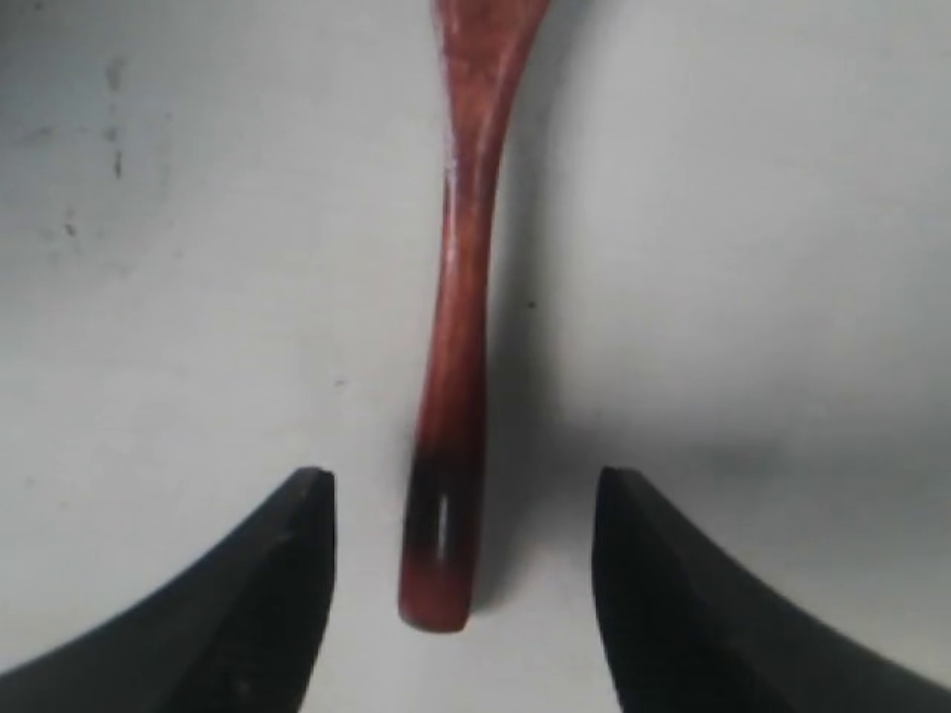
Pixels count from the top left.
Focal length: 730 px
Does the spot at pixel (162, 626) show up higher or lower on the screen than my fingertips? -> Lower.
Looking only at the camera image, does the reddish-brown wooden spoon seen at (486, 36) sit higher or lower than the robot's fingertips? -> Higher.
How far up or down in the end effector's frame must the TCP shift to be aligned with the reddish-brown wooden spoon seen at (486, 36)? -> Up 7.4 cm.
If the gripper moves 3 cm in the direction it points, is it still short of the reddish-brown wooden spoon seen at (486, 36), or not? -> Nope.
